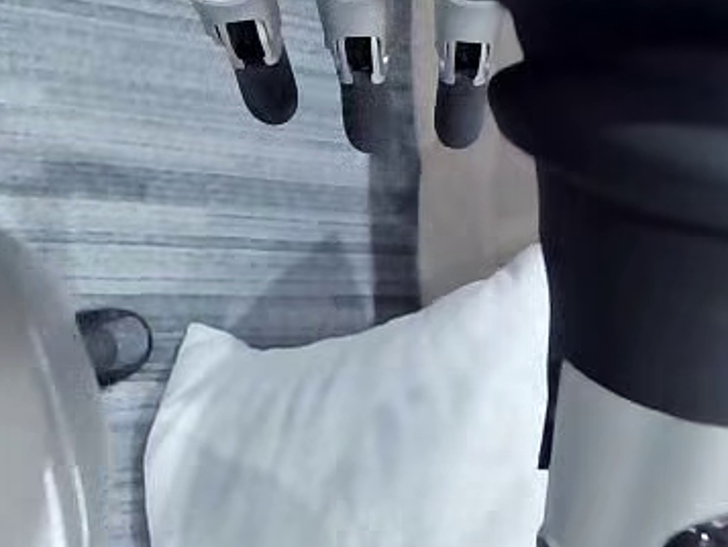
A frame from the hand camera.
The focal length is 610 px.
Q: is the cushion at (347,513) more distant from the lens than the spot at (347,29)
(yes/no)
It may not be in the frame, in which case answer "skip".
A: Yes.
